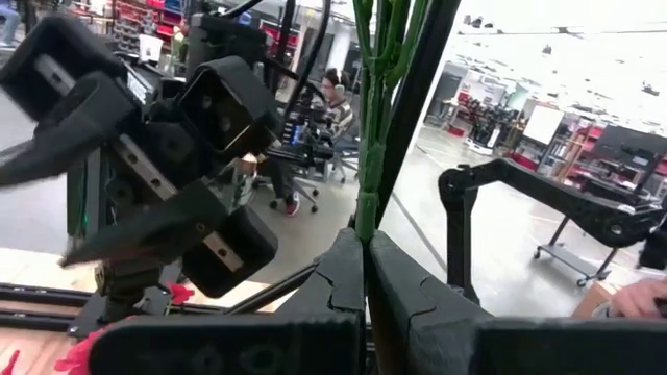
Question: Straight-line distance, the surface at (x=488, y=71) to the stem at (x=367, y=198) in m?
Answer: 5.66

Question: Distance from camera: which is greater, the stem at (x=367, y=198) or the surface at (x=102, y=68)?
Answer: surface at (x=102, y=68)

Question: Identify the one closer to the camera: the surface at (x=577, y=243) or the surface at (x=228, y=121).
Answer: surface at (x=228, y=121)

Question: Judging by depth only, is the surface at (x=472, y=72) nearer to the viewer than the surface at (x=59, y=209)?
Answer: no

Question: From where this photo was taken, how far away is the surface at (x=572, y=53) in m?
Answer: 4.31

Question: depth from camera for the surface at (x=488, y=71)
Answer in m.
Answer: 4.99

